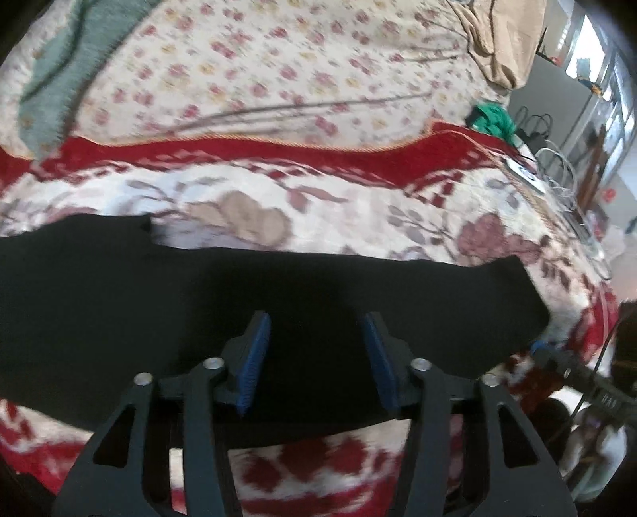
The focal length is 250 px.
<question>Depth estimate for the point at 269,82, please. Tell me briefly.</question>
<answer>I'd estimate 0.326 m.</answer>
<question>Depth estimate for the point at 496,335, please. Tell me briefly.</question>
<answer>I'd estimate 0.165 m.</answer>
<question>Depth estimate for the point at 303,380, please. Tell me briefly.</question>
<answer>I'd estimate 0.123 m.</answer>
